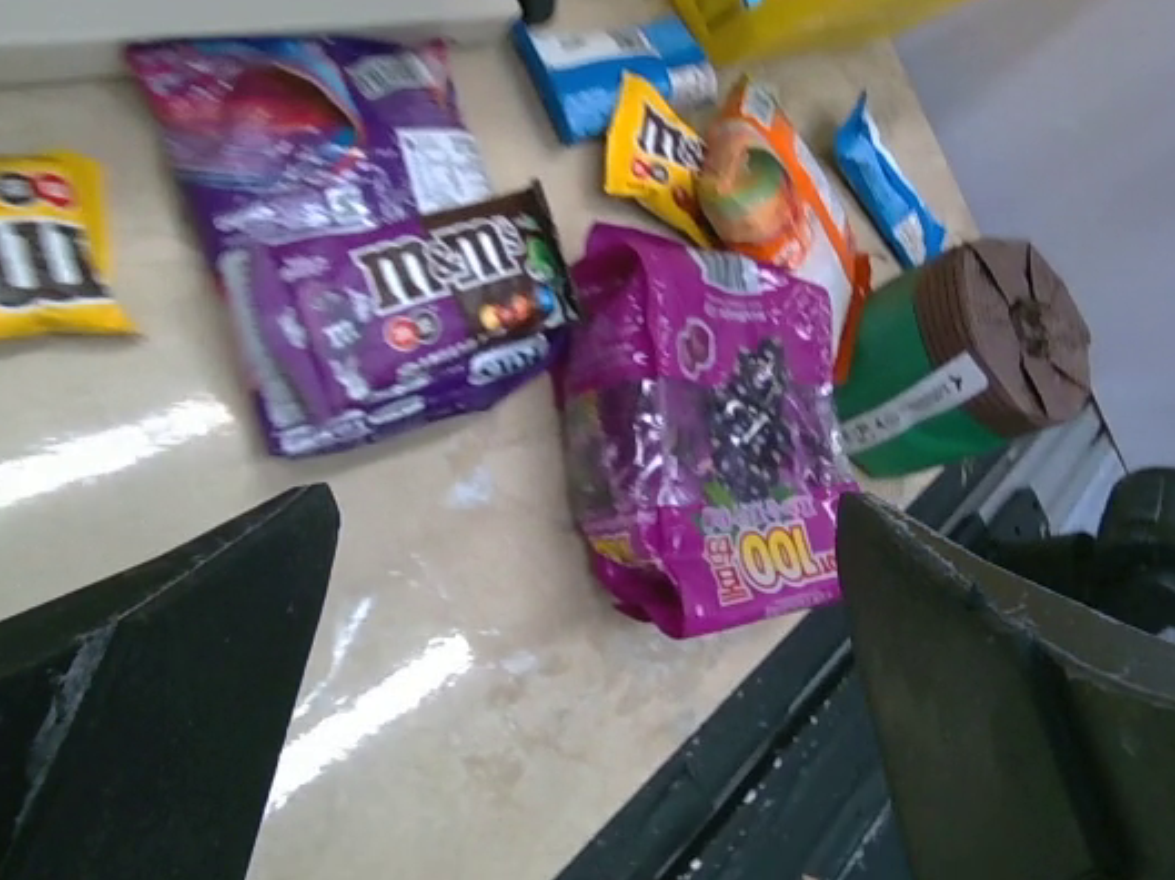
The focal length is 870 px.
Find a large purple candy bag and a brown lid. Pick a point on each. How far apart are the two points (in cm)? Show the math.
Large purple candy bag: pixel (707, 470), depth ≈ 35.9 cm
Brown lid: pixel (993, 303), depth ≈ 44.8 cm
Offset in the image plane ≈ 17.4 cm
Depth offset = 44.8 - 35.9 = 8.9 cm
Distance = √(offset in the image plane² + depth offset²) = √(17.4² + 8.9²) = 19.5 cm
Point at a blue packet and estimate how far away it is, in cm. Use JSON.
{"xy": [578, 67], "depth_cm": 42.4}
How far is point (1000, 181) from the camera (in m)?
0.755
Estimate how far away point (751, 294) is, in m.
0.404
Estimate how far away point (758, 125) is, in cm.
46.5
